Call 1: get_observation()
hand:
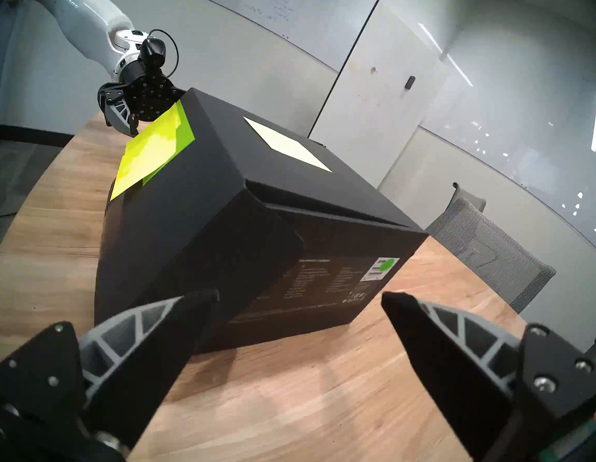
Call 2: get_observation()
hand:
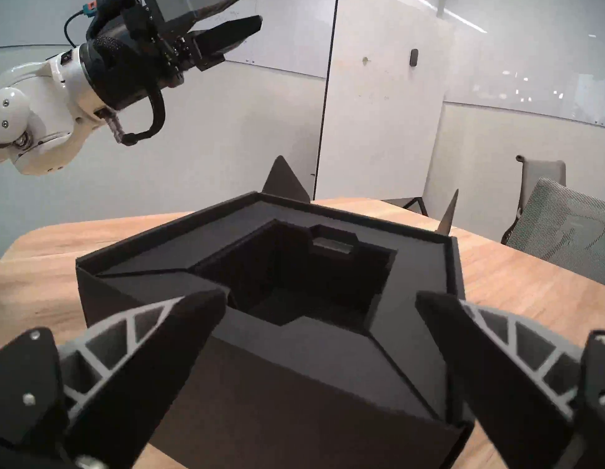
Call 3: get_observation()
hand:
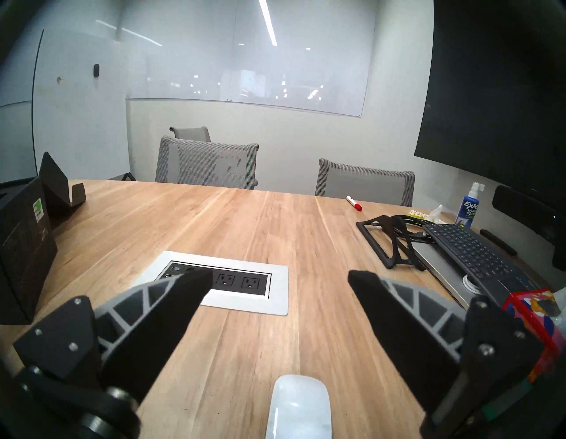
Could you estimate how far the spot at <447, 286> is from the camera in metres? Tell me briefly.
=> 0.373 m.
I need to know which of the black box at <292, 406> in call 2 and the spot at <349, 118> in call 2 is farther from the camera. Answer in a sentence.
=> My answer is the spot at <349, 118> in call 2.
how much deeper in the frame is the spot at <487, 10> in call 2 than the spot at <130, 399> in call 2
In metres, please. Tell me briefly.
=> By about 1.961 m.
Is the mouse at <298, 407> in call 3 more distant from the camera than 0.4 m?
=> no
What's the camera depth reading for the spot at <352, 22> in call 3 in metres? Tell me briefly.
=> Maybe 1.931 m.
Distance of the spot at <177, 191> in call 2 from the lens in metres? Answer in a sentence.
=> The camera is 1.848 m from the spot at <177, 191> in call 2.
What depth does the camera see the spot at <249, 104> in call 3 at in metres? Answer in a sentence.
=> The depth is 2.302 m.
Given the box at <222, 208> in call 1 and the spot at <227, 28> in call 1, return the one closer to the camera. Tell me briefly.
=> Should be the box at <222, 208> in call 1.
